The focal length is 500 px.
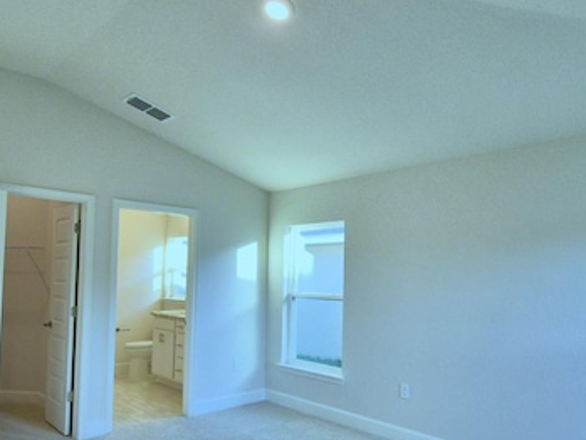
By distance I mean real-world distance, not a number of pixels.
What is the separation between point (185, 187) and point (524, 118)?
313cm

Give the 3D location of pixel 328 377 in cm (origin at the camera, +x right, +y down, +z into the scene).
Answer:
(34, 152, 476)

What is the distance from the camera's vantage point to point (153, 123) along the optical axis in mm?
4590

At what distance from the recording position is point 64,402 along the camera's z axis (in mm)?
4286

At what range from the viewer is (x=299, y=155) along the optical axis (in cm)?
455

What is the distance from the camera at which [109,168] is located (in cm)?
455

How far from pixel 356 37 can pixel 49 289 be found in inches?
157

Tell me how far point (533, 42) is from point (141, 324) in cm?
619

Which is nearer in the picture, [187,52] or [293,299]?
[187,52]

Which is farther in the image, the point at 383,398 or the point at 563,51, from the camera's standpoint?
the point at 383,398

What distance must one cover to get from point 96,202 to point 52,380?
5.68ft

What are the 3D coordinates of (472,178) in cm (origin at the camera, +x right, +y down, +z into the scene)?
(138, -31, 383)

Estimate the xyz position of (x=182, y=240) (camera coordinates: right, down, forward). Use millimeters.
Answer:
(-1620, 327, 7479)

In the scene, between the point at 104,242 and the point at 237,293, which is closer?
the point at 104,242

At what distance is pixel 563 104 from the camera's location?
3.00m

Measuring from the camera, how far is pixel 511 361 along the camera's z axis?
345 cm

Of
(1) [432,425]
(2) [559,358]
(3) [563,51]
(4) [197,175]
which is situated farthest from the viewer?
(4) [197,175]

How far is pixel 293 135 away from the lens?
4.21m

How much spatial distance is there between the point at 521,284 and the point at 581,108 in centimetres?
122

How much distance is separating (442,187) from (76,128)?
308 centimetres

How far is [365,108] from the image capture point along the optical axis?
140 inches

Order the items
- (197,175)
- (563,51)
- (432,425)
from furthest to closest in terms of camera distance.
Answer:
1. (197,175)
2. (432,425)
3. (563,51)

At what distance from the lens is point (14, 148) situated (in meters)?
4.06
